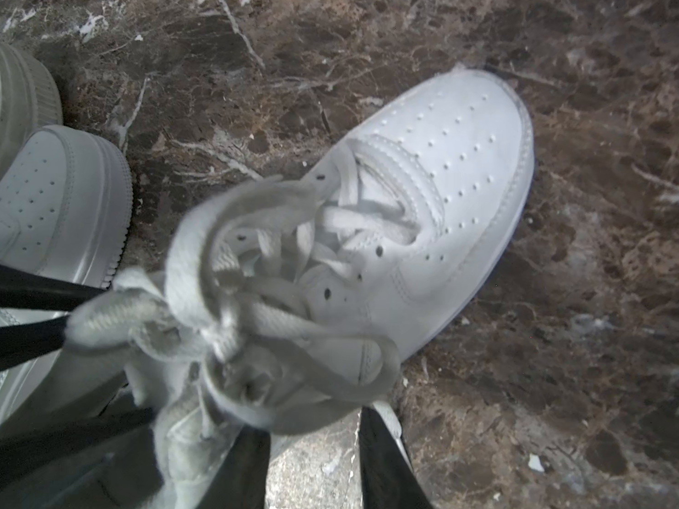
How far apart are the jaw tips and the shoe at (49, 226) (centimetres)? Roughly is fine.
20cm away.
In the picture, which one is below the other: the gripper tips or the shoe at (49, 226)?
The gripper tips appear below the shoe at (49, 226) in the picture.
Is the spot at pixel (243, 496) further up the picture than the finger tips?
No.
